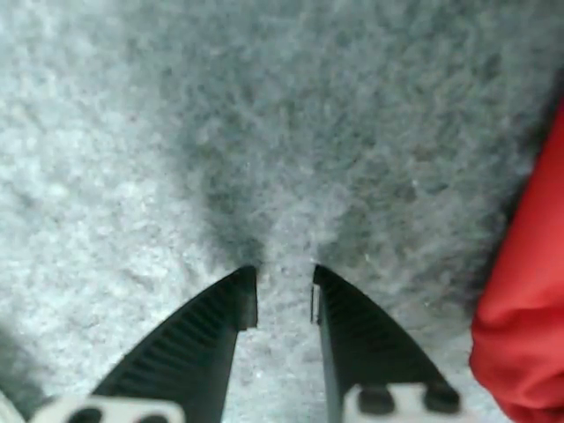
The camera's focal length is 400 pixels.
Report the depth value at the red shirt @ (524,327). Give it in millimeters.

Depth: 104 mm.

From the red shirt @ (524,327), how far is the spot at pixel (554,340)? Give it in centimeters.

Close to 0.7 cm.

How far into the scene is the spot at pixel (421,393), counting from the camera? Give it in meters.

Estimated at 0.073 m.

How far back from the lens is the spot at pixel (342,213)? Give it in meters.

Estimated at 0.105 m.

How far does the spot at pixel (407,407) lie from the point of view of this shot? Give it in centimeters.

I'd say 6.9 cm.

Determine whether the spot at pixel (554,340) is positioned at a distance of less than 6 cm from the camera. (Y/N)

N

